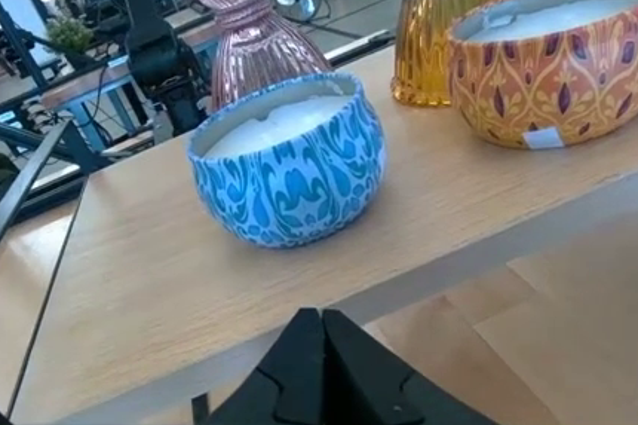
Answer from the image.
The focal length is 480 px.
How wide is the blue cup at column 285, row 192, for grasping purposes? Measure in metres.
Close to 0.057 metres.
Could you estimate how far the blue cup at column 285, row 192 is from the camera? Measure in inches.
It's roughly 5.1 inches from the lens.
